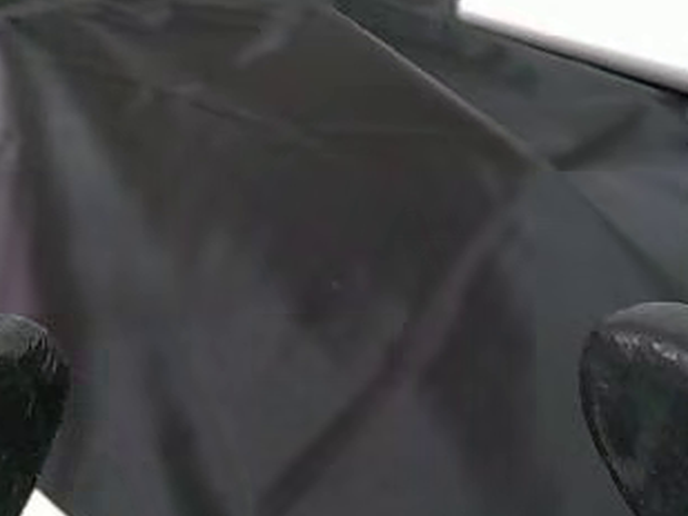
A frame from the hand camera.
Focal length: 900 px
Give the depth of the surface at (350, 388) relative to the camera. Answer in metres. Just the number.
0.276
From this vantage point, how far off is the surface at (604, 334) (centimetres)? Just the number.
9.9
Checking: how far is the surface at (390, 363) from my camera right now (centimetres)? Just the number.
28.8
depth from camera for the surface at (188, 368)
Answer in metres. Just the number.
0.273
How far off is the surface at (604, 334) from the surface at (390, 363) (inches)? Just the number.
7.5
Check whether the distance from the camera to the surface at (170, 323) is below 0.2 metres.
No
